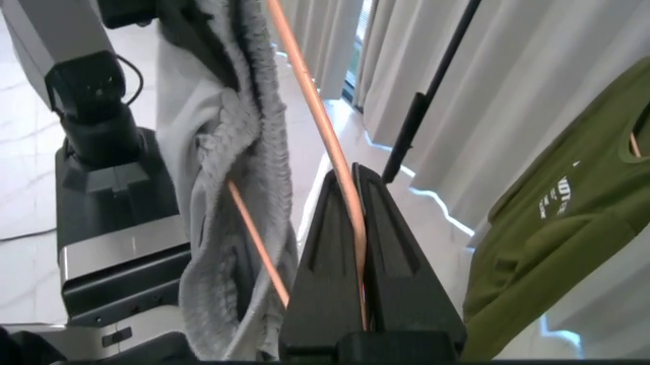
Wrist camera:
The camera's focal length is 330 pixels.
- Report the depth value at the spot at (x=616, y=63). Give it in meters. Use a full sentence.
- From where the picture was taken, the spot at (x=616, y=63) is about 0.97 meters away.
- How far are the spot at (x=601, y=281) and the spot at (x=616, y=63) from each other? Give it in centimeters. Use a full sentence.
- The direct distance between the spot at (x=601, y=281) and the spot at (x=616, y=63) works out to 71 centimeters.
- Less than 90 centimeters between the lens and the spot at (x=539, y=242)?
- Yes
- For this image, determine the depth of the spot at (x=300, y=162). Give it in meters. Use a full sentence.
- From the lens, the spot at (x=300, y=162) is about 1.72 meters away.
